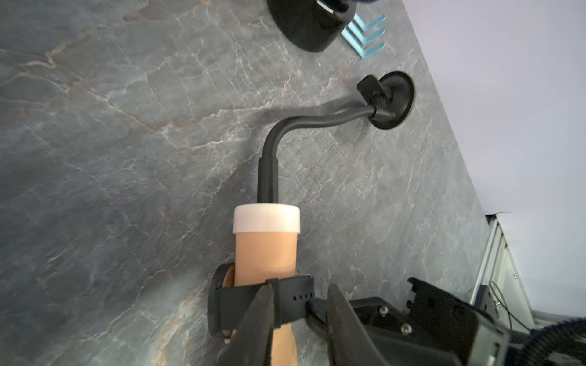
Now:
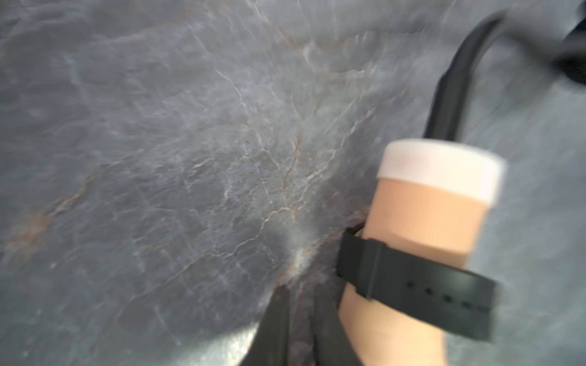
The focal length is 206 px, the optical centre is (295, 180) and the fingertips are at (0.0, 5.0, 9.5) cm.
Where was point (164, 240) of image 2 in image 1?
[17, 345]
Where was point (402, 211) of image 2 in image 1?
[253, 252]
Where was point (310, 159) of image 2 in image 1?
[181, 221]
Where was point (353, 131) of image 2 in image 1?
[219, 189]
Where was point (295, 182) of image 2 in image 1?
[169, 244]
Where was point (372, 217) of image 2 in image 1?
[237, 260]
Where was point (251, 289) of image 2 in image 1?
[133, 356]
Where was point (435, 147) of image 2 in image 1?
[262, 208]
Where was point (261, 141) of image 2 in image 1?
[127, 218]
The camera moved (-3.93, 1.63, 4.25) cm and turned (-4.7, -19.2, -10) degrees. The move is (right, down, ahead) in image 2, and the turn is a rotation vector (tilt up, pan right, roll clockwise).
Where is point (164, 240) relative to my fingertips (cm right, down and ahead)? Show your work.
Same point in image 1: (17, 345)
Lens distortion: small
Without the rotation = (17, 345) rotated by (4.7, 19.2, 10) degrees = (147, 249)
Parallax in x = 147 − 164 = -17 px
Pixels from centre = 147 − 295 = -148 px
Depth = (focal length × move right − pixels from centre × move ahead) ÷ parallax = (206 × (-3.93) − (-148) × 4.25) ÷ (-17) = (-809.58 − (-629)) ÷ (-17) = -180.58 ÷ (-17) = 10.6 cm
Right of the camera ≈ -6.7 cm
Down from the camera ≈ 2.9 cm
From the fingertips = (right, down, depth) − fingertips = (-6.7, 2.9, 10.6) − (0.0, 5.0, 9.5) = (-6.7, -2.1, 1.1) cm
Between the fingers? no
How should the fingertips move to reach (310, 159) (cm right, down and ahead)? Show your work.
Same point in image 1: (181, 221)
Lens distortion: small
Without the rotation = (181, 221) rotated by (4.7, 19.2, 10) degrees = (257, 188)
Parallax in x = 257 − 310 = -53 px
Pixels from centre = 257 − 295 = -38 px
Depth = (focal length × move right − pixels from centre × move ahead) ÷ parallax = (206 × (-3.93) − (-38) × 4.25) ÷ (-53) = (-809.58 − (-161.5)) ÷ (-53) = -648.08 ÷ (-53) = 12.2 cm
Right of the camera = (x − centre x) × depth ÷ focal length = (310 − 295) × 12.2 ÷ 206 = 0.9 cm
Down from the camera = (y − centre y) × depth ÷ focal length = (159 − 180) × 12.2 ÷ 206 = -1.2 cm
From the fingertips = (right, down, depth) − fingertips = (0.9, -1.2, 12.2) − (0.0, 5.0, 9.5) = (0.9, -6.2, 2.7) cm
Between the fingers? no
